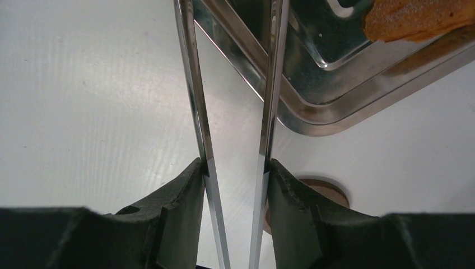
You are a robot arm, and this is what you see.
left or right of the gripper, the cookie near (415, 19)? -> Right.
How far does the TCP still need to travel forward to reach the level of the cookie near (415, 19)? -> 4.4cm.
